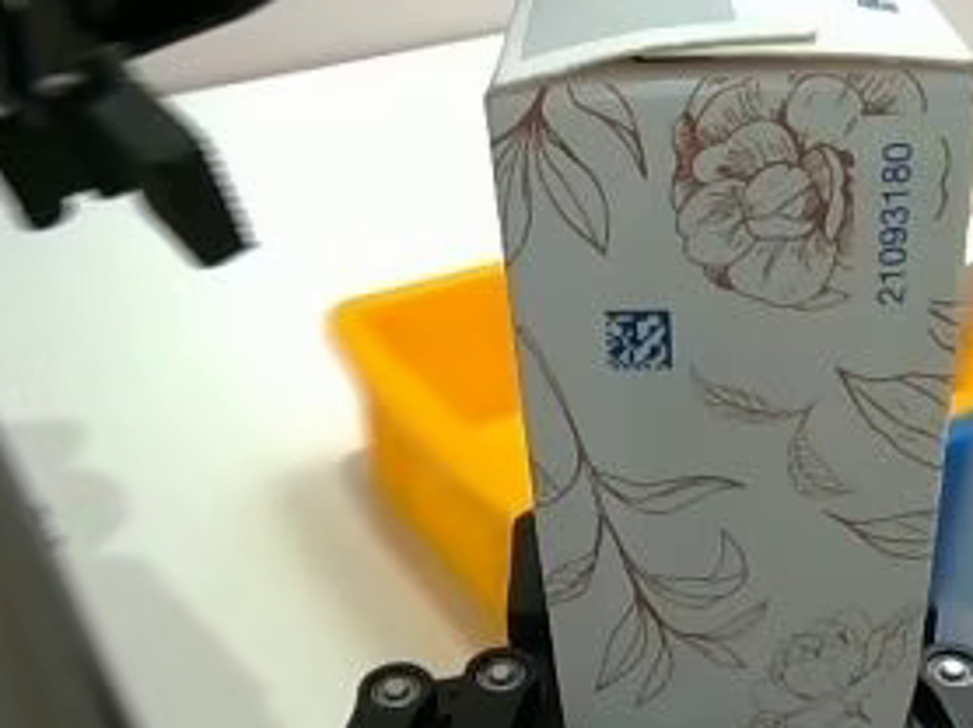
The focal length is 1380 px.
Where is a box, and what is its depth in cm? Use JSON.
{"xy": [733, 99], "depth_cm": 10.9}
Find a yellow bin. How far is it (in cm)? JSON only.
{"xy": [428, 344], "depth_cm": 54.6}
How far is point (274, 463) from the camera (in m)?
0.576
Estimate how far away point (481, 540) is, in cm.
46.4
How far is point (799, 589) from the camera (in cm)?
14.1
